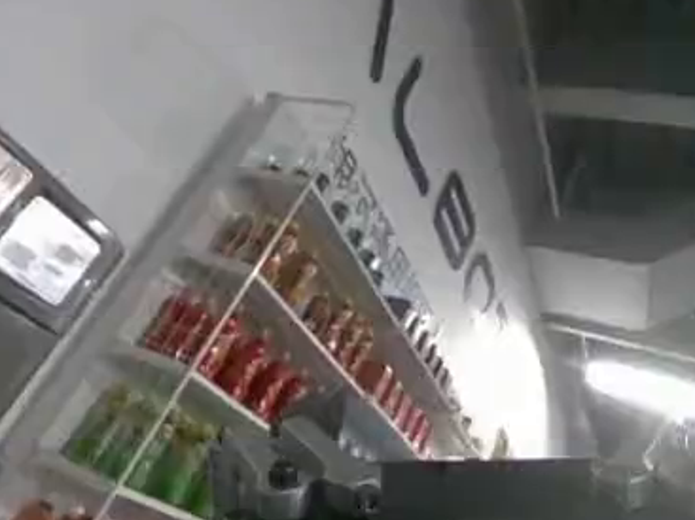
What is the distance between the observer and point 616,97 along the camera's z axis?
12.734 ft

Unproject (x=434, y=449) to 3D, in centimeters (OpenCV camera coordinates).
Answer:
(59.5, 127.6, 420.2)

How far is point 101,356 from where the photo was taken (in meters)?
1.84

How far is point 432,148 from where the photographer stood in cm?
346.9

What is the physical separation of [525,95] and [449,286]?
1.60 m

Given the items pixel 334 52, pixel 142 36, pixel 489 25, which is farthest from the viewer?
pixel 489 25

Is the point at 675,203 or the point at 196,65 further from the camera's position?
the point at 675,203

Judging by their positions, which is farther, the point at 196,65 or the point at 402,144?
the point at 402,144

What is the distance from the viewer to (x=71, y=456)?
5.927 feet

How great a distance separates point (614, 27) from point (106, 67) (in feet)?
11.81

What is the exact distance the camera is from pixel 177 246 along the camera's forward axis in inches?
77.44

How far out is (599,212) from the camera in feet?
17.31

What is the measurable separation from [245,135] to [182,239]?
1.339 feet

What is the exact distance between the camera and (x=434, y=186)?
11.822 ft

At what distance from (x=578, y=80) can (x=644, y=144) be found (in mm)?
1250

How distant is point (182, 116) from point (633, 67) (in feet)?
10.28

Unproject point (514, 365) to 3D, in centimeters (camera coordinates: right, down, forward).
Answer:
(160.5, 101.7, 587.5)

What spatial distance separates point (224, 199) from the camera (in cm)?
207.8

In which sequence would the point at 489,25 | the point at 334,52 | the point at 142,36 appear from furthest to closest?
the point at 489,25
the point at 334,52
the point at 142,36

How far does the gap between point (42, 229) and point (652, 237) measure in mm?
5123

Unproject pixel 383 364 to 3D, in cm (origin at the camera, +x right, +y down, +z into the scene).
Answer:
(16.6, 45.7, 277.4)

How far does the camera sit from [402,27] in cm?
291.6

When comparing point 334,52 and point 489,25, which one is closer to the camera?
point 334,52
